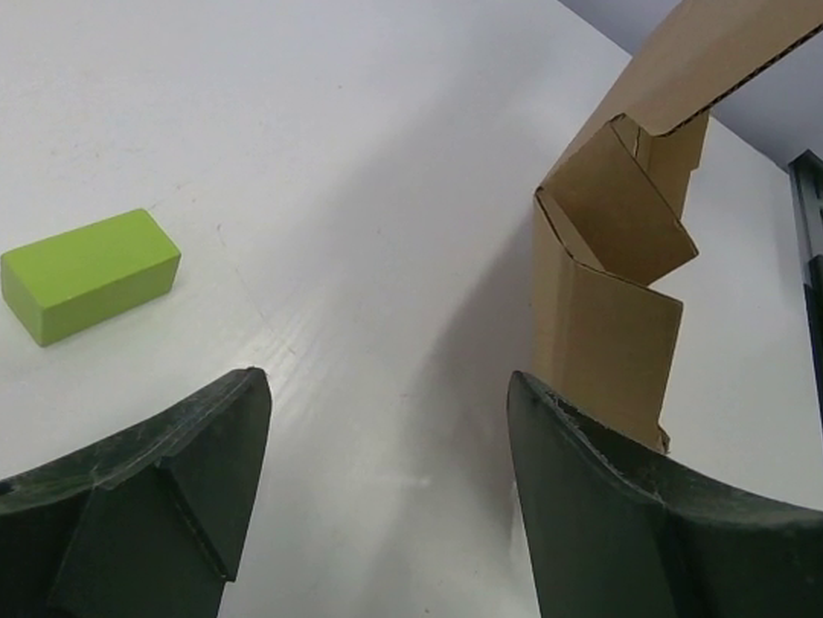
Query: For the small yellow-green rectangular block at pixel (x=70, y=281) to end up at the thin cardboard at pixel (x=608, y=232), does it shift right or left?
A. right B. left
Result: A. right
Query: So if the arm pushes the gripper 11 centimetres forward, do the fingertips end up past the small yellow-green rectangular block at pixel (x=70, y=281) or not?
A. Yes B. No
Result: A. Yes
